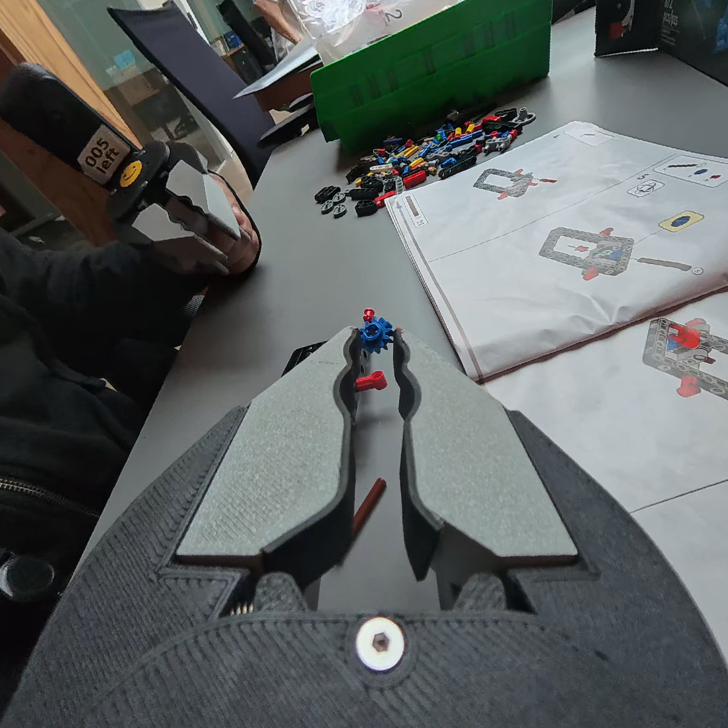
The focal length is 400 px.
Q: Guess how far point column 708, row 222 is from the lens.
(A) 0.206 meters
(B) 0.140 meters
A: (A) 0.206 meters
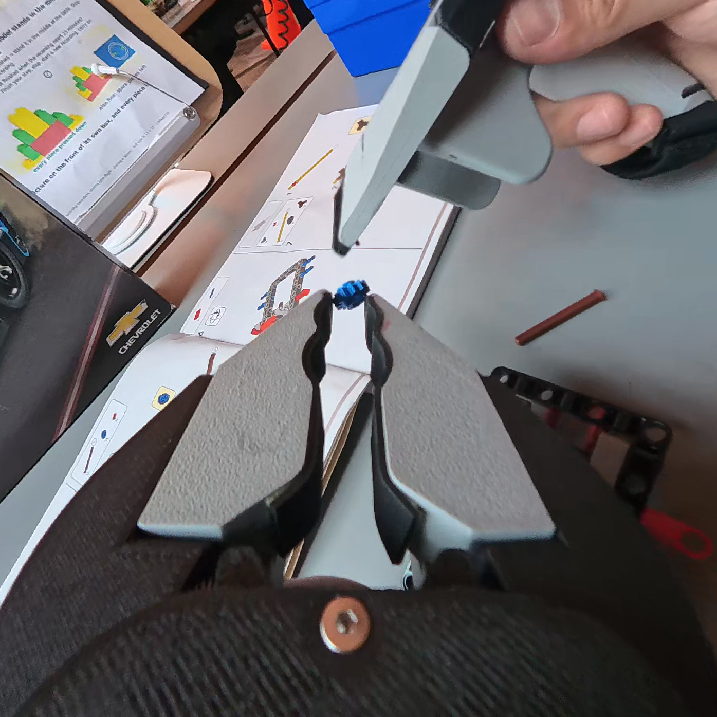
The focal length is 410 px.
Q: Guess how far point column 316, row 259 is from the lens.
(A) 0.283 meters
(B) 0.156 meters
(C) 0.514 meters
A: (A) 0.283 meters
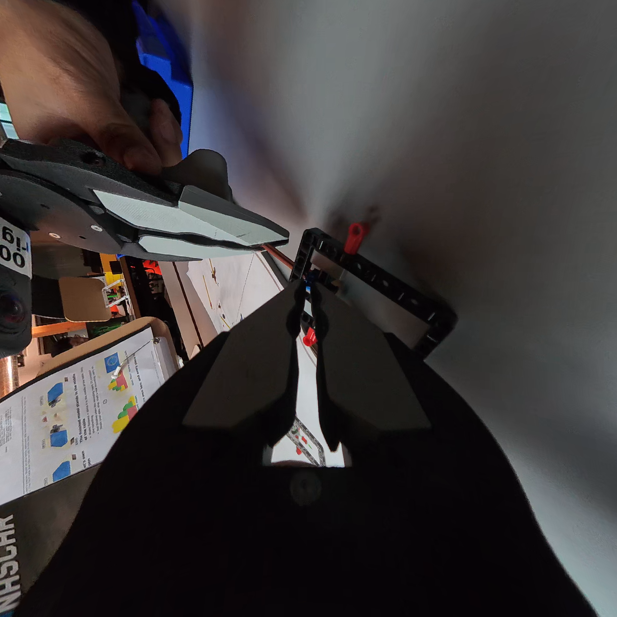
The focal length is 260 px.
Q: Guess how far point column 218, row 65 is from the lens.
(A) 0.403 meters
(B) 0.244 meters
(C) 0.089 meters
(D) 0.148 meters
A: (B) 0.244 meters
